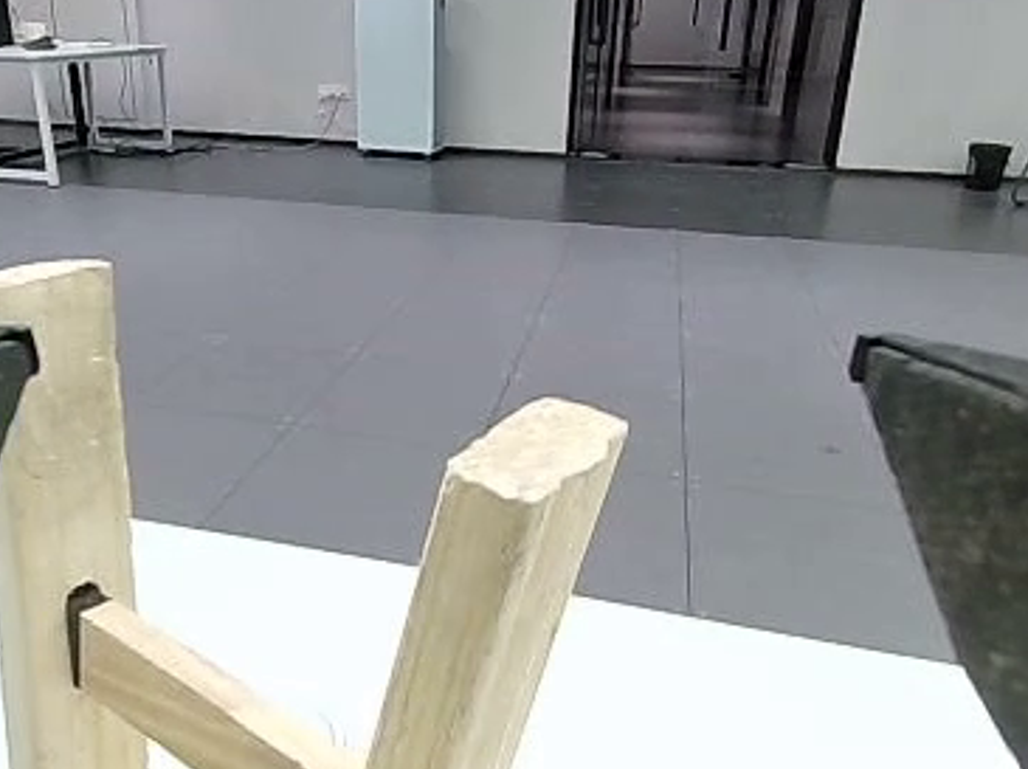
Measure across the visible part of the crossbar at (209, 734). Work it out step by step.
Real size ≈ 2.2 cm
Edge pixels: (187, 766), (244, 686)
Apparent size = √((244 − 187)² + (766 − 686)²) = 98 px
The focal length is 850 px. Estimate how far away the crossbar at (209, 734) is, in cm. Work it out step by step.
Depth = focal length × real size ÷ apparent size = 850 × 2.2 ÷ 98 = 19.1 cm
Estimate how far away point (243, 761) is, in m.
0.179
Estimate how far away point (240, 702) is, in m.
0.184
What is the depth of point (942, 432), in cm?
8.1
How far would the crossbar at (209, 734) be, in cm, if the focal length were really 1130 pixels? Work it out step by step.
Depth = focal length × real size ÷ apparent size = 1130 × 2.2 ÷ 98 = 25.4 cm
